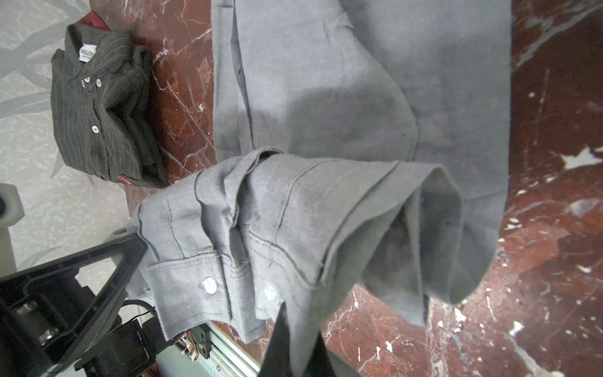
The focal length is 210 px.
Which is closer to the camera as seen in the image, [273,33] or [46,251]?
[273,33]

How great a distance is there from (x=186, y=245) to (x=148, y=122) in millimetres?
332

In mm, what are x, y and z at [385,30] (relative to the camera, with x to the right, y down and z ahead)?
(59, -95, 135)

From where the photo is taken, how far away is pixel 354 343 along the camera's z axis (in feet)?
0.69

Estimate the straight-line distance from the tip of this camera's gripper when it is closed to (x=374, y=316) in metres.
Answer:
0.13

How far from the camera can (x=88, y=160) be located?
40.4cm

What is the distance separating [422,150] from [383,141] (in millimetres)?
24

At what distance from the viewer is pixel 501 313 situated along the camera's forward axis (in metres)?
0.14

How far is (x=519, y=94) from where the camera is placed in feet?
0.37

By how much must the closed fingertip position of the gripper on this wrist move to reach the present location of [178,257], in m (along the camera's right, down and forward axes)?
(-0.083, -0.004, 0.061)

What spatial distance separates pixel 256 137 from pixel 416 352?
21.9 cm

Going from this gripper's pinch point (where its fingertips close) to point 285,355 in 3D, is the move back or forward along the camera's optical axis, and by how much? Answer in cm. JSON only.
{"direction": "back", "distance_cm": 3.1}

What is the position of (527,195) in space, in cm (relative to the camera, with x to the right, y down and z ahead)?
(13.2, 0.3, 11.9)

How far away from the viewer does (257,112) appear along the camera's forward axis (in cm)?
18.4

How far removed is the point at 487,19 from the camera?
0.11 m

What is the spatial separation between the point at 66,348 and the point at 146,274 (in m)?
0.05

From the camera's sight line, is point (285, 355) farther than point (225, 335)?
No

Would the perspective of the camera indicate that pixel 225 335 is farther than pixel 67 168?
No

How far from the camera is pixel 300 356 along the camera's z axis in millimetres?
63

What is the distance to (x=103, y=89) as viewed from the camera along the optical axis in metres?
0.31

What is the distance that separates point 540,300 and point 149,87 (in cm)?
50.0

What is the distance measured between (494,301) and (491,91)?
4.81 inches

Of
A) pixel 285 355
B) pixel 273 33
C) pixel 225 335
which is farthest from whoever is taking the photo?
pixel 225 335

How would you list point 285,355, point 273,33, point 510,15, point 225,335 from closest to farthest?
point 285,355
point 510,15
point 273,33
point 225,335

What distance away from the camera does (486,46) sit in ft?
0.37

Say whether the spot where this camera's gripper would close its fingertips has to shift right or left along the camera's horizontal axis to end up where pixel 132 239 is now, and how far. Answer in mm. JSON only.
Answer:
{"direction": "left", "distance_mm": 122}

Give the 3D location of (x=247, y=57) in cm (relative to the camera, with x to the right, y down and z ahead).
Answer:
(-3.8, -10.2, 17.4)
